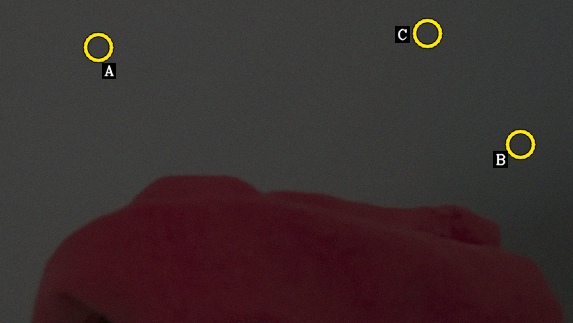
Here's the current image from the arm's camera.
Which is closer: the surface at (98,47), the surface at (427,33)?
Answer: The surface at (98,47).
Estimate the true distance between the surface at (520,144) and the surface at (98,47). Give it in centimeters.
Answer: About 47.3 centimeters.
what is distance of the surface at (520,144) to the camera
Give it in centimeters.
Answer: About 62.7 centimeters.
